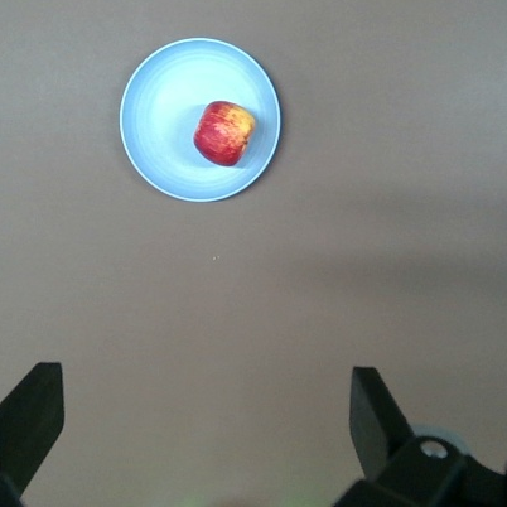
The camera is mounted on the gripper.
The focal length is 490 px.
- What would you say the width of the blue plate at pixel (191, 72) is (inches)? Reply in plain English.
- The real-world width of the blue plate at pixel (191, 72) is close to 7.8 inches.
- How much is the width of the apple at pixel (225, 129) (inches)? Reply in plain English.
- Side to side, the width of the apple at pixel (225, 129) is about 2.4 inches.
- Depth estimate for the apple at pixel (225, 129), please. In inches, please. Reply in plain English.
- Along the camera's viewing axis, the apple at pixel (225, 129) is 21.8 inches out.
